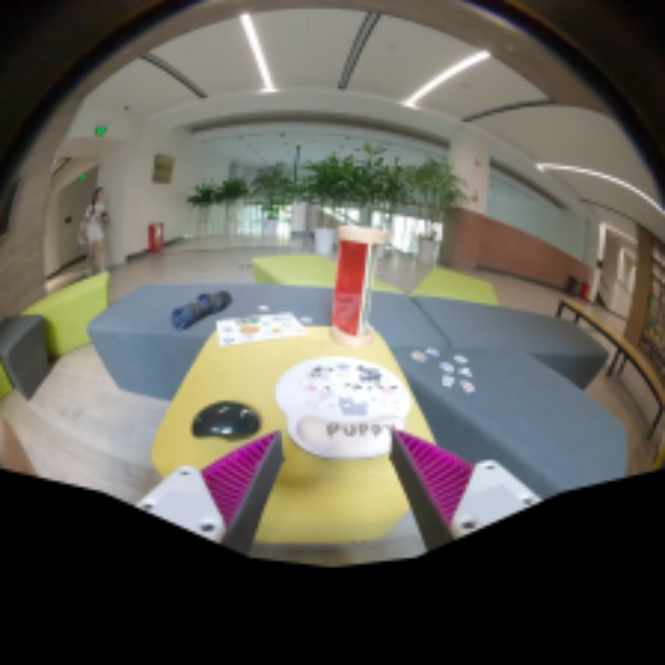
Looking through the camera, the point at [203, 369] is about 0.454 m away.
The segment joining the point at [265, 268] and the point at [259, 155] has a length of 6.451 m.
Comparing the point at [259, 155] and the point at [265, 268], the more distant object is the point at [259, 155].
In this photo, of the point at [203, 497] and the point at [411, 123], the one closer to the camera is the point at [203, 497].
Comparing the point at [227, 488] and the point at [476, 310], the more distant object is the point at [476, 310].
